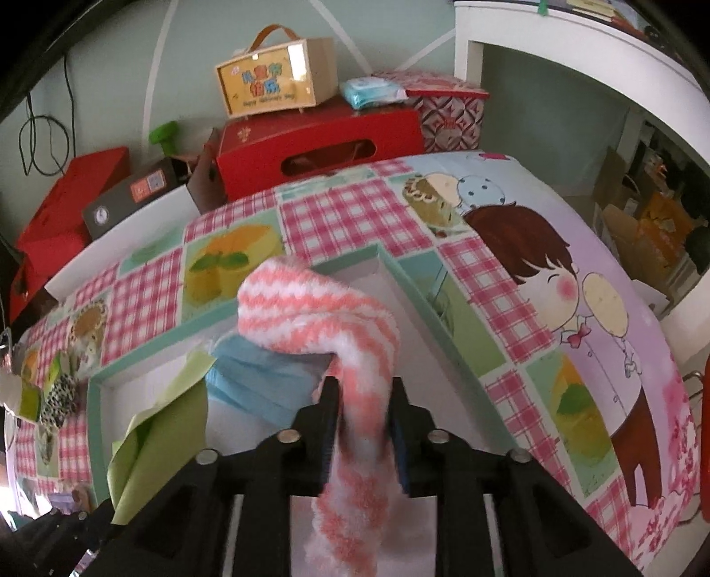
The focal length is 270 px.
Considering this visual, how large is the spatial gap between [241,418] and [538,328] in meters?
0.23

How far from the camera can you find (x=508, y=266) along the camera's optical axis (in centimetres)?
21.7

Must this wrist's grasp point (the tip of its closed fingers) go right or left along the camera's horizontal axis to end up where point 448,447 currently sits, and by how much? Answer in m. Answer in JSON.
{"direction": "right", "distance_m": 0.025}

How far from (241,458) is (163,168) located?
1.358 feet

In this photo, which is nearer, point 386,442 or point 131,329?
point 386,442

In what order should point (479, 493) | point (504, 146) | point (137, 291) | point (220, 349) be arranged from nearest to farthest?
point (479, 493)
point (220, 349)
point (137, 291)
point (504, 146)

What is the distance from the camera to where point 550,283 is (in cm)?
20.0

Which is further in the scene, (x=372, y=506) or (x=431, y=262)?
(x=431, y=262)

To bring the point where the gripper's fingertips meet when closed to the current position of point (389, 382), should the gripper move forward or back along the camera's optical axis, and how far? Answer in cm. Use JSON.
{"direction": "back", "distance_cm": 2.3}

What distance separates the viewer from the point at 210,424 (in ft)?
0.54

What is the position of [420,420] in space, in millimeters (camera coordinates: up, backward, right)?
(-38, -89, 21)

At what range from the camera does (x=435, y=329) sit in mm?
166

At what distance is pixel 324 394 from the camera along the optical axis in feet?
0.35

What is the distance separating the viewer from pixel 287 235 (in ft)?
0.85

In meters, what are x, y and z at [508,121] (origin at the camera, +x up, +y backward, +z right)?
(0.640, -0.644, 0.496)

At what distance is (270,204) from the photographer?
11.35 inches

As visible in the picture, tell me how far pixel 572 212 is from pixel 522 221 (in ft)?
0.33

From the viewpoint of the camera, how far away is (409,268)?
0.740 feet

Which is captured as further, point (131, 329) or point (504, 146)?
point (504, 146)

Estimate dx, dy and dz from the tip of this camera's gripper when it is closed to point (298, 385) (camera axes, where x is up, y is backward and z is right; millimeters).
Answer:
(-8, -27, -38)

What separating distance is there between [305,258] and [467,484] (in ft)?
0.73

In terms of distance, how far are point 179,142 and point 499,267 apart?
70.0 cm

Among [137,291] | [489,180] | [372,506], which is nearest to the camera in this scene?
[372,506]

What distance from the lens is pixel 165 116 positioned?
38.0 centimetres

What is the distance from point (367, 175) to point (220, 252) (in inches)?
7.74

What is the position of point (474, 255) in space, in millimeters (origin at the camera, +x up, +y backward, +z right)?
(51, -228, 103)

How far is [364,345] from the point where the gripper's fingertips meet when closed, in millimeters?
29
